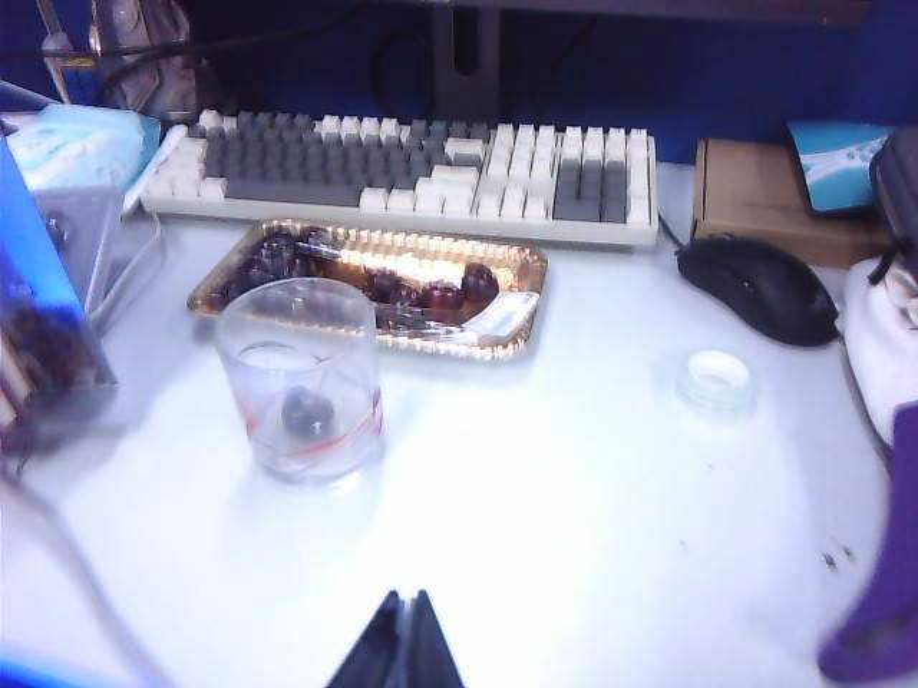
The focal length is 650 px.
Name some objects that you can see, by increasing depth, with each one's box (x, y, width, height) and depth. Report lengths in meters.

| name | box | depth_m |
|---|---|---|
| dark red grape | [281, 387, 53, 53] | 0.321 |
| clear glass cup | [215, 278, 167, 201] | 0.380 |
| white tape roll | [677, 350, 77, 66] | 0.404 |
| black computer mouse | [677, 235, 161, 112] | 0.449 |
| dark red grape | [422, 281, 41, 29] | 0.454 |
| dark red grape | [224, 278, 24, 26] | 0.458 |
| dark red grape | [389, 282, 31, 25] | 0.460 |
| dark red grape | [462, 262, 37, 40] | 0.464 |
| dark red grape | [364, 269, 38, 35] | 0.468 |
| dark red grape | [240, 262, 34, 26] | 0.470 |
| dark red grape | [291, 255, 25, 23] | 0.484 |
| dark red grape | [258, 234, 36, 46] | 0.487 |
| dark red grape | [298, 226, 32, 19] | 0.515 |
| gold plastic tray | [188, 219, 360, 141] | 0.517 |
| blue tissue pack | [789, 122, 105, 92] | 0.530 |
| white gray keyboard | [142, 110, 516, 135] | 0.554 |
| brown cardboard box | [694, 139, 195, 128] | 0.570 |
| blue tissue pack | [9, 105, 152, 87] | 0.589 |

